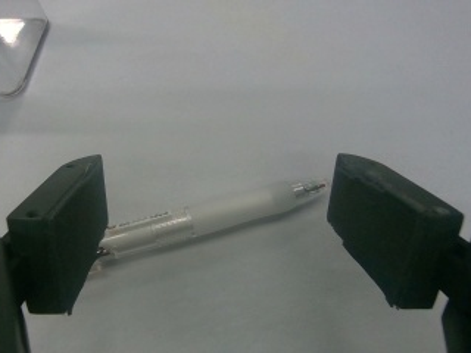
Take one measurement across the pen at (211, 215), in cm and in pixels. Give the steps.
Physical span ≈ 1.2 cm
Edges: (208, 201), (216, 231)
Apparent span = √((216 − 208)² + (231 − 201)²) = 31 px
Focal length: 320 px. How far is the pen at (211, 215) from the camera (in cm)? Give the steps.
Distance = focal length × physical span / apparent span = 320 × 1.2 / 31 = 12.4 cm
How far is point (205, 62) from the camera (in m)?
0.164
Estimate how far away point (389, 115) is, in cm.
14.4
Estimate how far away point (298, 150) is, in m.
0.138
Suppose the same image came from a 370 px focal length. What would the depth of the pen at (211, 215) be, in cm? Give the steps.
Distance = focal length × physical span / apparent span = 370 × 1.2 / 31 = 14.3 cm
